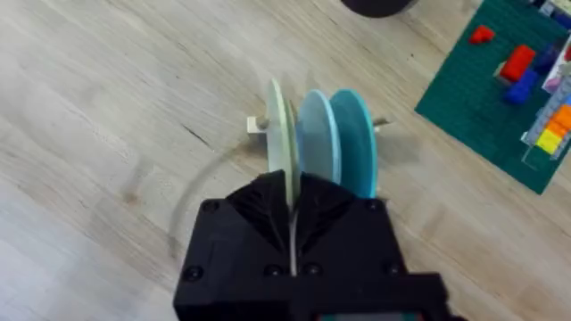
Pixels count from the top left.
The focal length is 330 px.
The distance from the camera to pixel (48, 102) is 0.30 metres.
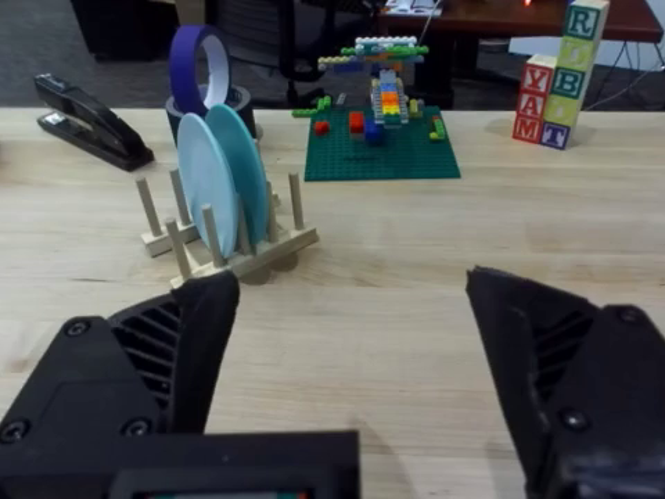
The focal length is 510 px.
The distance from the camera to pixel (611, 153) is 0.54 metres.
